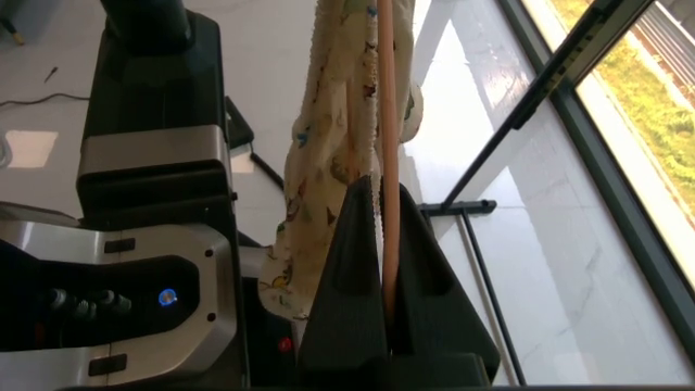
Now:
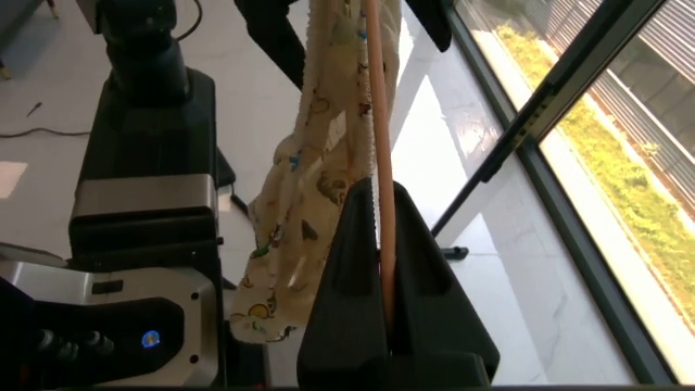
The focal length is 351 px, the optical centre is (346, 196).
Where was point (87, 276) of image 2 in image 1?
[97, 235]
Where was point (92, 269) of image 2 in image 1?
[103, 228]
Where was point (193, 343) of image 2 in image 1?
[210, 301]
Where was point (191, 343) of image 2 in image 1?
[208, 301]
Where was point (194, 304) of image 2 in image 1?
[209, 262]
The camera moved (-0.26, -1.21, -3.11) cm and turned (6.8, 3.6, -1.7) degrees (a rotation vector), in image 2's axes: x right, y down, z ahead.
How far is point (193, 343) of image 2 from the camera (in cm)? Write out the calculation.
In image 1: (210, 301)
Lens distortion: small
With the camera's turn undone = (210, 301) rotated by (-6.8, -3.6, 1.7) degrees = (173, 347)
Parallax in x = 173 − 193 = -20 px
Pixels from centre = 173 − 346 = -173 px
Depth = (focal length × move right − pixels from centre × move ahead) / parallax = (351 × (-0.26) − (-173) × (-3.11)) / (-20) = (-91.26 − 538.03) / (-20) = -629.29 / (-20) = 31.5 cm
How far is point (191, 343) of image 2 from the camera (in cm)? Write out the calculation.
In image 1: (208, 301)
Lens distortion: small
With the camera's turn undone = (208, 301) rotated by (-6.8, -3.6, 1.7) degrees = (171, 347)
Parallax in x = 171 − 191 = -20 px
Pixels from centre = 171 − 346 = -175 px
Depth = (focal length × move right − pixels from centre × move ahead) / parallax = (351 × (-0.26) − (-175) × (-3.11)) / (-20) = (-91.26 − 544.25) / (-20) = -635.51 / (-20) = 31.8 cm
